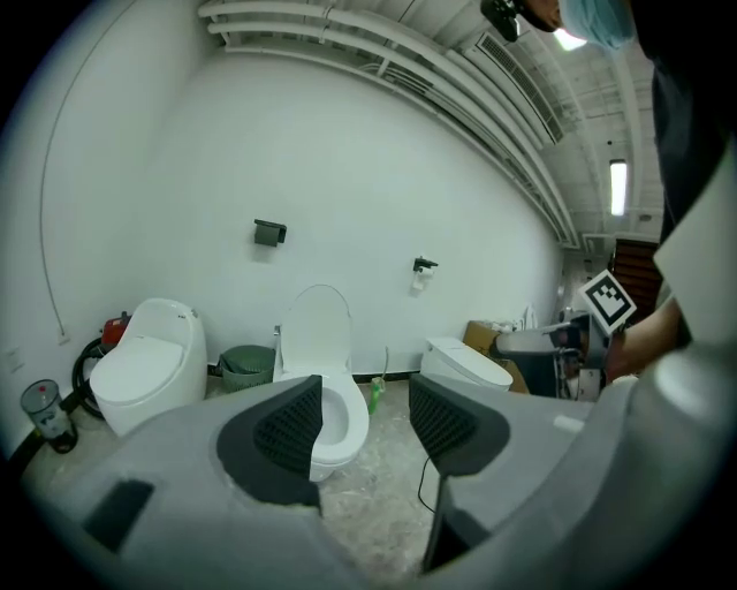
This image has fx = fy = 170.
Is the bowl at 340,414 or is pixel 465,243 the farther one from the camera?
pixel 465,243

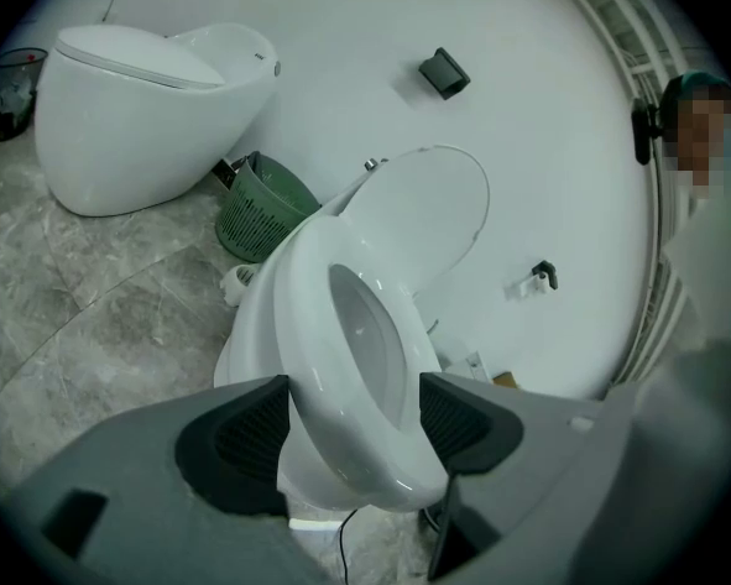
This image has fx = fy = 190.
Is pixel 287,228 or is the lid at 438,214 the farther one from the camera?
pixel 287,228

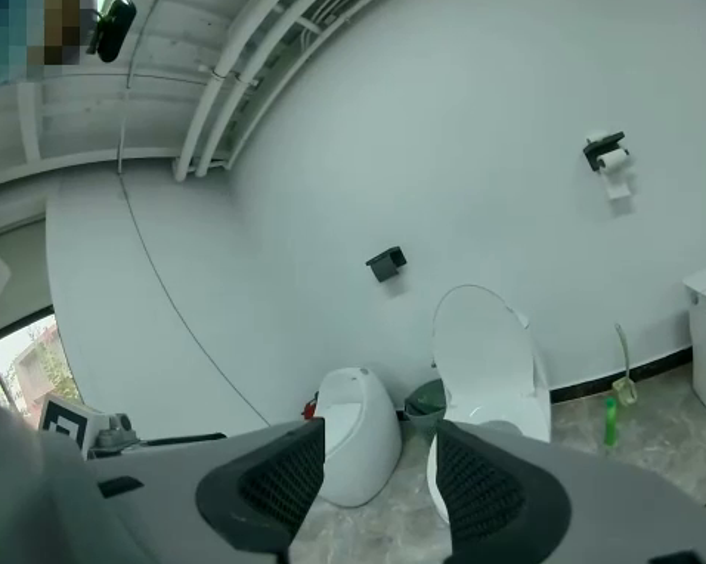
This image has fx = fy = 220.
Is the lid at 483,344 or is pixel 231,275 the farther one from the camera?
pixel 231,275

